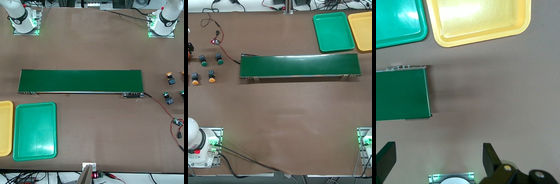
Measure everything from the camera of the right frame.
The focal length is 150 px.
delta to the yellow tray seen at (480, 19) (gripper frame) (cm): right: 9.7, then up: 23.5, then forward: 28.3
required lateral move for the long dark-green conveyor belt seen at (376, 96): left
Vertical gripper aim correction toward the long dark-green conveyor belt seen at (376, 96) (wrist cam): up
